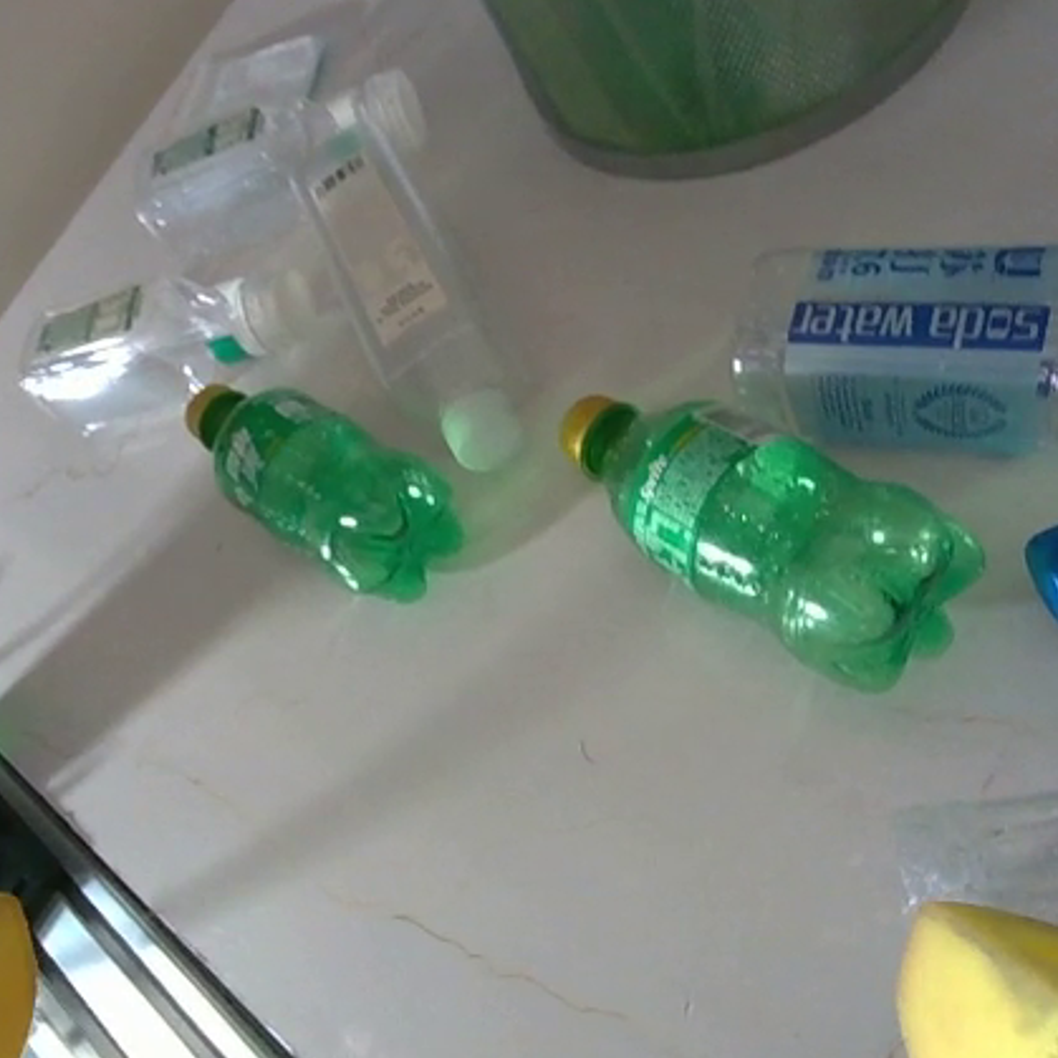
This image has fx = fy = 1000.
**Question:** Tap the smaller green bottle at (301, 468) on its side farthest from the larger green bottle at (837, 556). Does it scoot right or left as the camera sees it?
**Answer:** right

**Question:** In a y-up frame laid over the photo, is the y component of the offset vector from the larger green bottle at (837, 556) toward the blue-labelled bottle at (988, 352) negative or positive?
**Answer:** positive

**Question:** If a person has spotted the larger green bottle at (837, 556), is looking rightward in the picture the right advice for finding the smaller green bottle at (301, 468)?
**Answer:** no

